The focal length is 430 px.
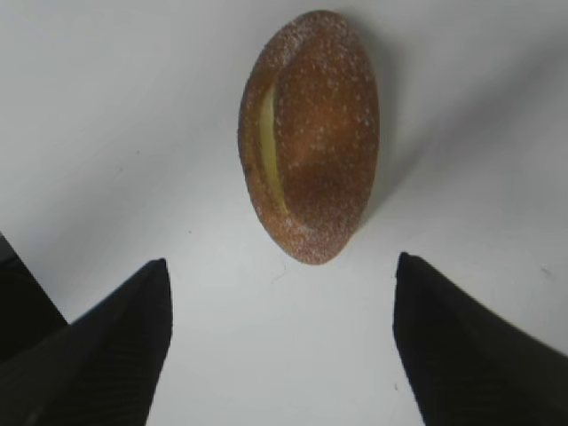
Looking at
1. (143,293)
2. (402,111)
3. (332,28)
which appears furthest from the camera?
(402,111)

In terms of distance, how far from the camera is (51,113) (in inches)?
10.65

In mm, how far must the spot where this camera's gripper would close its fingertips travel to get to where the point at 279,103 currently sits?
94

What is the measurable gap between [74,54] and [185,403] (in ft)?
0.728

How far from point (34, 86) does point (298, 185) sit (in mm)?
192

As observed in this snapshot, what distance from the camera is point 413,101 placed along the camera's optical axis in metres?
0.236

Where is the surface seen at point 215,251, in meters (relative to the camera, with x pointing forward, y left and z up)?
(0.258, 0.042, -0.033)

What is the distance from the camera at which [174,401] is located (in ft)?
0.877

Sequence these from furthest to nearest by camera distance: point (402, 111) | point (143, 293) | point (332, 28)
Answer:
1. point (402, 111)
2. point (332, 28)
3. point (143, 293)

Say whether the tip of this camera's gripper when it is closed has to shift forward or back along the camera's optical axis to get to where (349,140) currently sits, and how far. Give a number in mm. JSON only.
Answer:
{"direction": "forward", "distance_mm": 62}

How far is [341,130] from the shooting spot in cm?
18.2

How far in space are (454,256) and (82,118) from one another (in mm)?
232

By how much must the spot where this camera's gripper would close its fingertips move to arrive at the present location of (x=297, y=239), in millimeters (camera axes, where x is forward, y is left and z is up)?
(77, -6, 6)

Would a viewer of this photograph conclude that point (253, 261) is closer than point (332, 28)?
No

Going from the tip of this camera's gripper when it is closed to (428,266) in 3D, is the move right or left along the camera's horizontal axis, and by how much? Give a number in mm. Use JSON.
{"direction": "right", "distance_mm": 37}

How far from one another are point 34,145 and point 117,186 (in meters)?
0.061

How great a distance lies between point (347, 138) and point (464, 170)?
0.087 meters

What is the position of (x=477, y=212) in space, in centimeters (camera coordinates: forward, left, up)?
(23.4, -10.2, -0.9)

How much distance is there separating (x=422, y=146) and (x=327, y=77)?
83 millimetres

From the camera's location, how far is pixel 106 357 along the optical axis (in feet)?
0.260

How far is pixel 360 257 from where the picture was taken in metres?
0.245

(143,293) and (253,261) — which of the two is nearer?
(143,293)

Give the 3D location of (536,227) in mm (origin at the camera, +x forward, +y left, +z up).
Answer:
(230, -131, -16)

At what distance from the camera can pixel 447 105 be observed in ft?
0.766

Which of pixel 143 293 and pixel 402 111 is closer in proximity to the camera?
pixel 143 293

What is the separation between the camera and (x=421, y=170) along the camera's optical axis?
0.237m

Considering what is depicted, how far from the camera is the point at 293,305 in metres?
0.252
